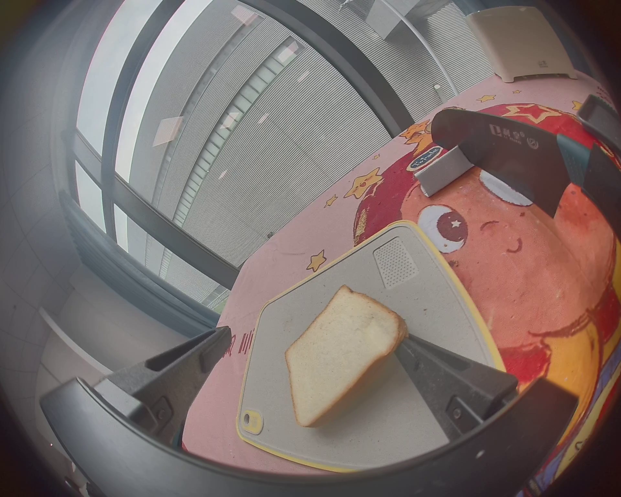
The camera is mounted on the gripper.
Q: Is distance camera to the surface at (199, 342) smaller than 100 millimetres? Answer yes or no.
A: Yes.
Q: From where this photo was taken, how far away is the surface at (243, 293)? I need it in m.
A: 0.388 metres.
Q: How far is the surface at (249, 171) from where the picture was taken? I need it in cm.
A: 71.9 centimetres.
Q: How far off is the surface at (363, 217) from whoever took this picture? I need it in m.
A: 0.216 metres.
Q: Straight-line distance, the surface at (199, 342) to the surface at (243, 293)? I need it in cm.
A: 34.6 centimetres.
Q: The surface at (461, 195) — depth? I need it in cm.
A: 11.7 centimetres.
